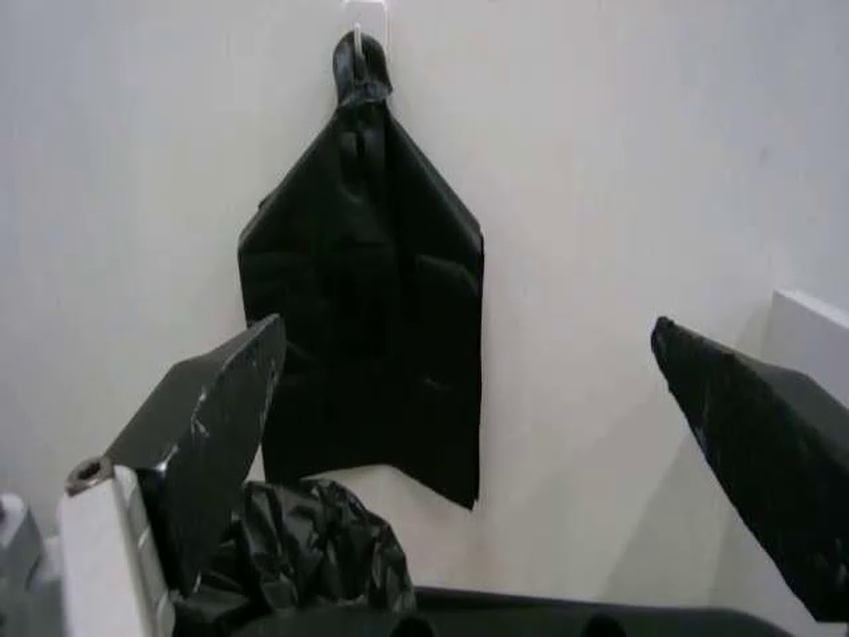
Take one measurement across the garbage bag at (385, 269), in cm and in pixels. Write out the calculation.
Real span ≈ 28.2 cm
Edges: (238, 266), (481, 272)
Apparent span = √((481 − 238)² + (272 − 266)²) = 243 px
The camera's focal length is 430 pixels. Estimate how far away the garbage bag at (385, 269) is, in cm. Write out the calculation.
Depth = focal length × real span ÷ apparent span = 430 × 28.2 ÷ 243 = 49.9 cm
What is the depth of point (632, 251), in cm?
50.5
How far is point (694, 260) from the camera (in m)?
0.499
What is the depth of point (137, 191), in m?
0.559
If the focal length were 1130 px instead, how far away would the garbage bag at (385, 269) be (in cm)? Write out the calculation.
Depth = focal length × real span ÷ apparent span = 1130 × 28.2 ÷ 243 = 131.1 cm
